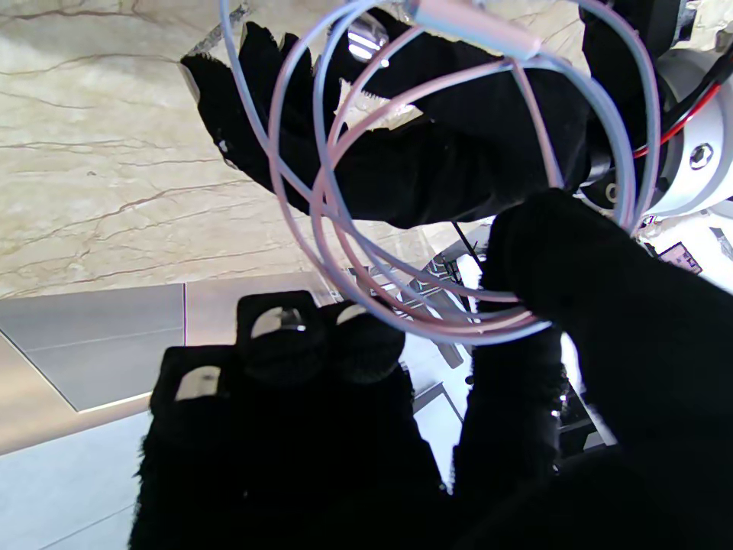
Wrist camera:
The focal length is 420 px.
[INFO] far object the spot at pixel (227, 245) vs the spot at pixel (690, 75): the spot at pixel (227, 245)
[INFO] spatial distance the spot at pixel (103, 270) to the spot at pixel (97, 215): 3.7 in
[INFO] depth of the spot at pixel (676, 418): 2.1 in
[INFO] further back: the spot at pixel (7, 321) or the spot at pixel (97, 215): the spot at pixel (7, 321)
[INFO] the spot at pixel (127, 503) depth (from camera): 16.2 in
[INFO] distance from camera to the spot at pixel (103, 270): 16.1 in
